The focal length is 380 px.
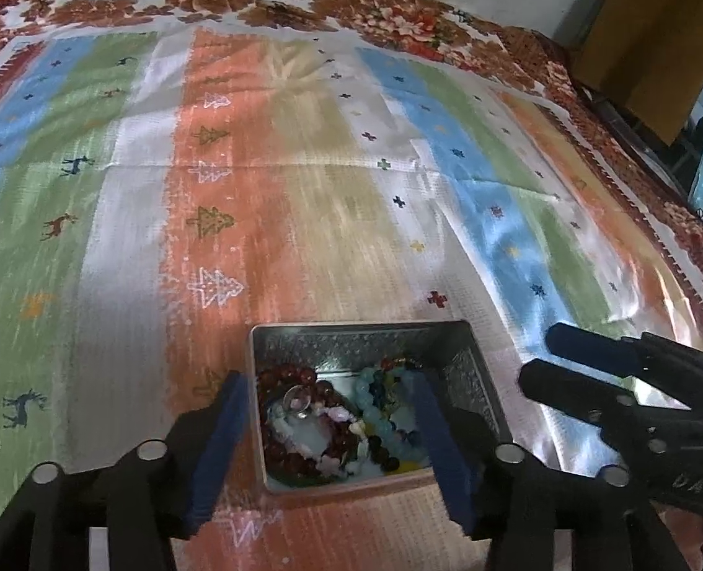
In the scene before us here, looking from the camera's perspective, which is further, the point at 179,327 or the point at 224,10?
the point at 224,10

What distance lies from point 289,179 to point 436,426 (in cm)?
31.6

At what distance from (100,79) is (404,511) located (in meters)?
0.591

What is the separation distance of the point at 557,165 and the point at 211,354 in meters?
0.685

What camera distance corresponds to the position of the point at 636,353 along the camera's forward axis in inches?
6.08

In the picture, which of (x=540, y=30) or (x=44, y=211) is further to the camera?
(x=540, y=30)

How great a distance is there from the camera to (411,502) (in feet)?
0.708

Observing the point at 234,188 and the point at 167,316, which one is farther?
the point at 234,188

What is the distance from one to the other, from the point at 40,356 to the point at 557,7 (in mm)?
1591

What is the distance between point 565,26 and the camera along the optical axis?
1.004 meters

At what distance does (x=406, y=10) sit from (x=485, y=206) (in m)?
0.734

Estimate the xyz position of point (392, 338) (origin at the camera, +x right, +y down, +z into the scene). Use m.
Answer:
(0.026, 0.033, 0.232)

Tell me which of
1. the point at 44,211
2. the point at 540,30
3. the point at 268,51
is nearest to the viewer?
the point at 44,211

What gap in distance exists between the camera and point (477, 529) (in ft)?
0.205

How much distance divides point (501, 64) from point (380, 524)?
3.593 ft

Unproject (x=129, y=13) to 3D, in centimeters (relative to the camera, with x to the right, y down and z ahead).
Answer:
(-43.4, -54.8, 51.9)

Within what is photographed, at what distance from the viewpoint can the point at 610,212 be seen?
0.606 metres

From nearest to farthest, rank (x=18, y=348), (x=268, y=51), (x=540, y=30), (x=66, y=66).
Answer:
(x=18, y=348), (x=66, y=66), (x=268, y=51), (x=540, y=30)

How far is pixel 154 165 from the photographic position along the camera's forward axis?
321 millimetres

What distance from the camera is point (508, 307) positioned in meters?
0.356

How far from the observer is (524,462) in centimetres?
7.2

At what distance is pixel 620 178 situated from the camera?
29.22 inches

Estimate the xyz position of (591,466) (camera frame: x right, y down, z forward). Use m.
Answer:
(0.219, 0.161, 0.265)
